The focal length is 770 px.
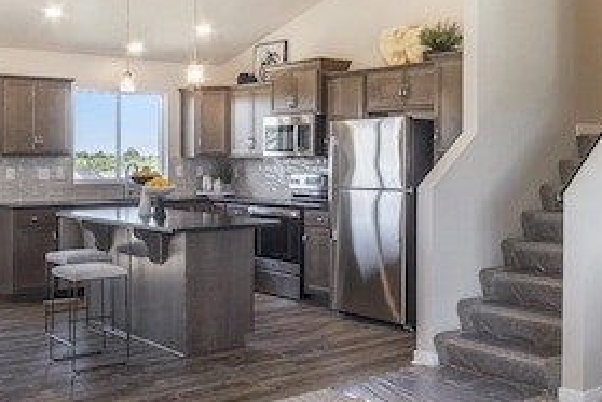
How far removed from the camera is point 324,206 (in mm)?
7212

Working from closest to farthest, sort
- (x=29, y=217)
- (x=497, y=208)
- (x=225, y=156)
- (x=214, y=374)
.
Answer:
(x=214, y=374) → (x=497, y=208) → (x=29, y=217) → (x=225, y=156)

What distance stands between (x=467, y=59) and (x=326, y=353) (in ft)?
7.52

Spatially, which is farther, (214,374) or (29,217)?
(29,217)

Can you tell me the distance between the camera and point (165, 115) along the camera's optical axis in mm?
8830

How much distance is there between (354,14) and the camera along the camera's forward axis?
25.8 feet

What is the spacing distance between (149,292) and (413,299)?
2213mm

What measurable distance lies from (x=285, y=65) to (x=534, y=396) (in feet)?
14.0

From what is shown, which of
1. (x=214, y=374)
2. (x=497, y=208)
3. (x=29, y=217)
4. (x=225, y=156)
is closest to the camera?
(x=214, y=374)

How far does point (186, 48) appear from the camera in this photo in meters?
8.47

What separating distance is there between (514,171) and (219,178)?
13.0 ft

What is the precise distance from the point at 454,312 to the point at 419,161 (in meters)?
1.44

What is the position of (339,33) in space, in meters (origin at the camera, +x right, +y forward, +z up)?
(0.39, 8.02, 1.75)

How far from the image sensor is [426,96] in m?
6.61

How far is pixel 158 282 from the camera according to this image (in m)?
5.54

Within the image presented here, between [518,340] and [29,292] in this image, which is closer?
[518,340]

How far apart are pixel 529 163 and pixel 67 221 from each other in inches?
162

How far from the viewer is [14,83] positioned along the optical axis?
7264 mm

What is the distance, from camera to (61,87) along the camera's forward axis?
25.0ft

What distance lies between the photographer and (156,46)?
8.19 metres

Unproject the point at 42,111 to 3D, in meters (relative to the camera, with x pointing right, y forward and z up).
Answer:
(-2.62, 7.47, 0.91)

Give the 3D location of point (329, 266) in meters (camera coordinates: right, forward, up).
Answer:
(0.24, 7.12, -0.60)

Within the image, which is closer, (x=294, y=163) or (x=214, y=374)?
(x=214, y=374)
